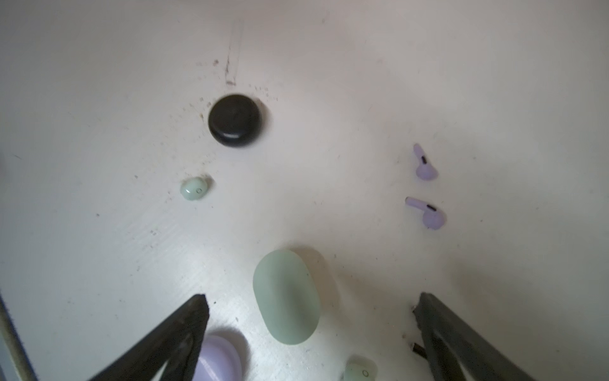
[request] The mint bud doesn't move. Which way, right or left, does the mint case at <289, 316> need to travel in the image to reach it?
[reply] left
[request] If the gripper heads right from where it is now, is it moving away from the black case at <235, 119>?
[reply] Yes
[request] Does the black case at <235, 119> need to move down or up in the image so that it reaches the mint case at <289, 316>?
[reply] down
